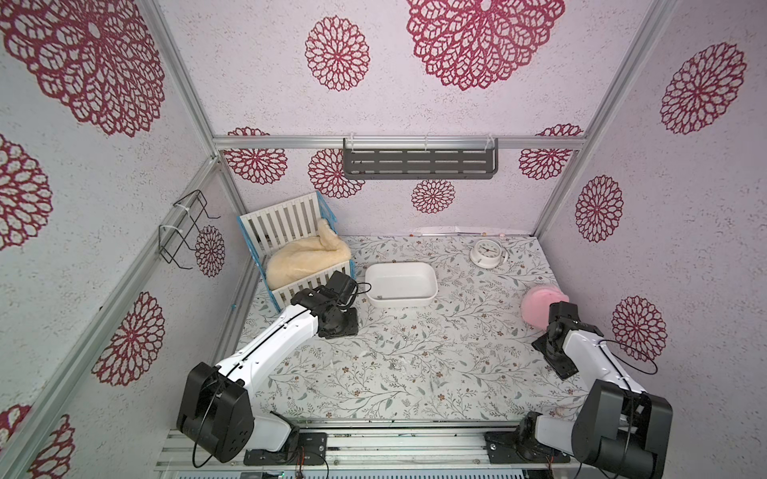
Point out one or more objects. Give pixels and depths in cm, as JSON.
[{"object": "white plastic storage box", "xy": [420, 280], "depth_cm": 107.9}, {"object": "white slatted blue basket", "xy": [265, 230], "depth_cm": 107.5}, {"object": "white alarm clock", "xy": [486, 253], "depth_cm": 113.3}, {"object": "beige plush cloth", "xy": [293, 260], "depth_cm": 103.5}]
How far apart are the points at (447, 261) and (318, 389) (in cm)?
65.3
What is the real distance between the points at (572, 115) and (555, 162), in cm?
16.7
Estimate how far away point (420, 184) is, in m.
1.113
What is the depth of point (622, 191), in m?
0.842
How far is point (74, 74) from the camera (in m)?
0.538
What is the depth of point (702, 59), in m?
0.628
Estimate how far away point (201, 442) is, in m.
0.425
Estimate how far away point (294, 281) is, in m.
0.985
